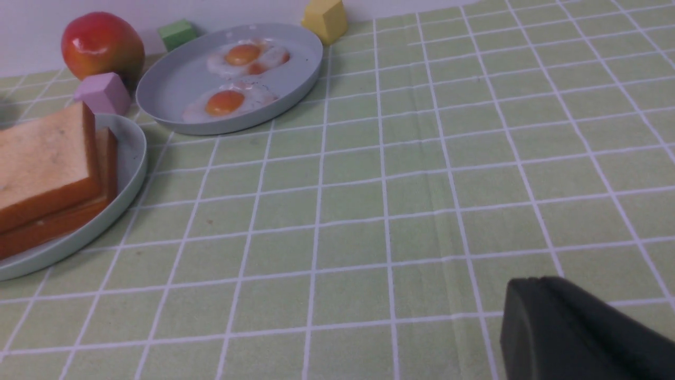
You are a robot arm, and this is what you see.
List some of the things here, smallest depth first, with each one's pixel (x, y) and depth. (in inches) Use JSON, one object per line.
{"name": "bread slice", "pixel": [59, 224], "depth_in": 13.8}
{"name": "bread slice", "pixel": [49, 164], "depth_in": 14.0}
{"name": "gray plate", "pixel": [132, 144], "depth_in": 16.8}
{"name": "fried egg", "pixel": [238, 98], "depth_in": 17.8}
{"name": "purple block", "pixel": [106, 93], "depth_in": 17.9}
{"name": "red apple", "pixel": [96, 43], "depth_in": 18.6}
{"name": "gray plate", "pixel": [177, 79], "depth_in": 19.9}
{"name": "fried egg", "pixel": [257, 56], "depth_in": 20.0}
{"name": "green block", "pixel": [174, 35], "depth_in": 20.4}

